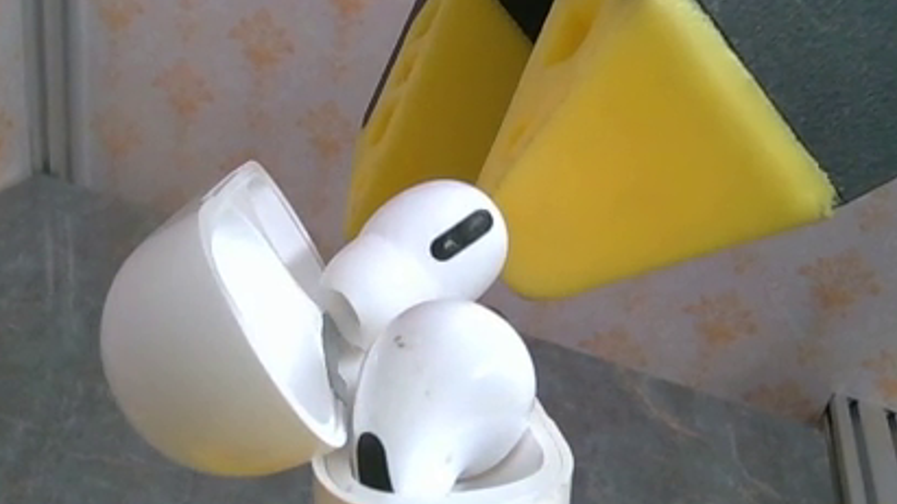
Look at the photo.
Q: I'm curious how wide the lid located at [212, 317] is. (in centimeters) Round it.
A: 2 centimetres.
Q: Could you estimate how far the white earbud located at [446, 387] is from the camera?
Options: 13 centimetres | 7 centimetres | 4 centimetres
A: 7 centimetres
